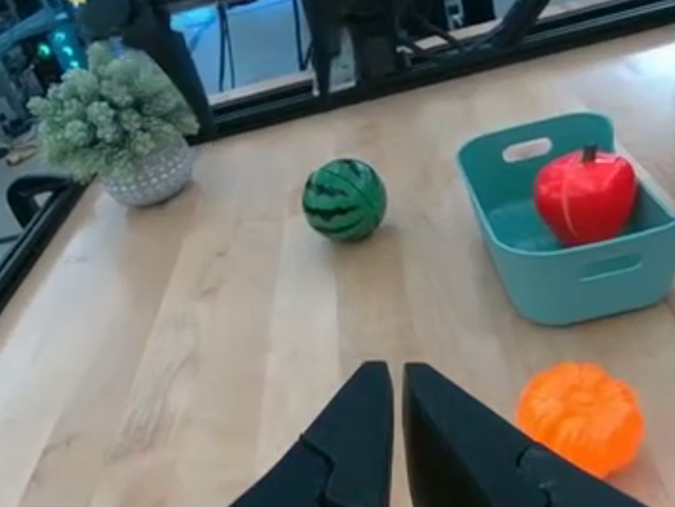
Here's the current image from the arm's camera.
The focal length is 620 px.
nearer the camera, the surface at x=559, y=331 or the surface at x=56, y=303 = surface at x=559, y=331
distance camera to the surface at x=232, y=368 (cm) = 39.2
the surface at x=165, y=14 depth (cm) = 38.3
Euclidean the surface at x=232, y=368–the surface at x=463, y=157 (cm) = 21.1
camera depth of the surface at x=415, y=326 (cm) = 38.0
